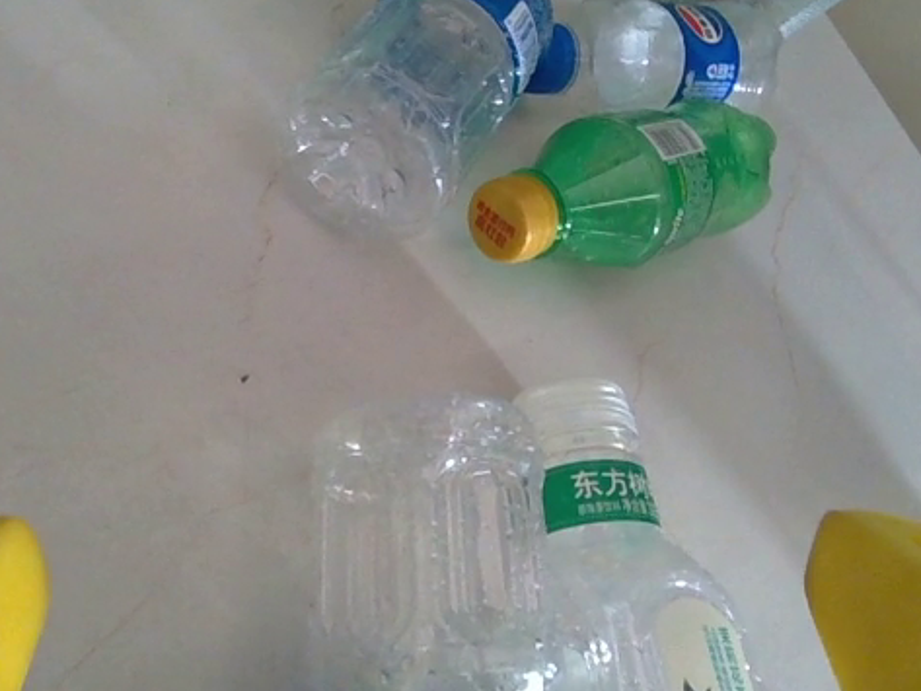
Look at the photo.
Is there more horizontal room between the small bottle seen at 620,187 and the left edge of the photo than between it and the right edge?
Answer:
yes
Which is nearer to bumping into the top border of the picture: the small bottle seen at 620,187 or the green label seen at 608,489?
Answer:
the small bottle
Splitting the image down the middle, would the left piece hold more or less of the green label seen at 608,489 than the right piece?
Answer:
less
Is the gripper's horizontal pixel coordinate larger or smaller than the small bottle seen at 620,187's, when x is measured from the left edge of the camera image?
Answer:
smaller
If the green label seen at 608,489 were slid right in the camera's view with the gripper held still, would the two get closer?
Answer:
no
